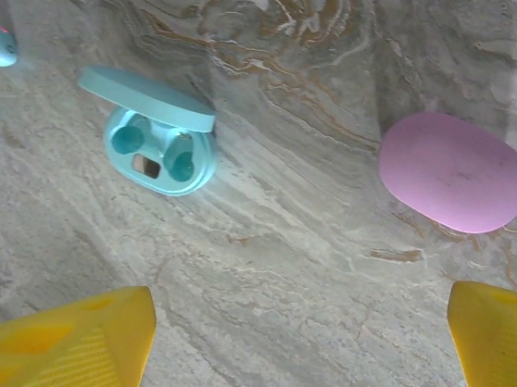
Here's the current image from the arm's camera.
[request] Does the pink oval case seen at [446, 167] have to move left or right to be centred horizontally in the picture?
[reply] left
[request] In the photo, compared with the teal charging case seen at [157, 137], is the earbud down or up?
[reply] up
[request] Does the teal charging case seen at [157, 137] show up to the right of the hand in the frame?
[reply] no
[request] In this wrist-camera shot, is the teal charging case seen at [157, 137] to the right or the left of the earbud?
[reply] right
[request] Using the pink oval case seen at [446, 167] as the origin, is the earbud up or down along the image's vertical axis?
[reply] up
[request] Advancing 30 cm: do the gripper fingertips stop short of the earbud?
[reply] no
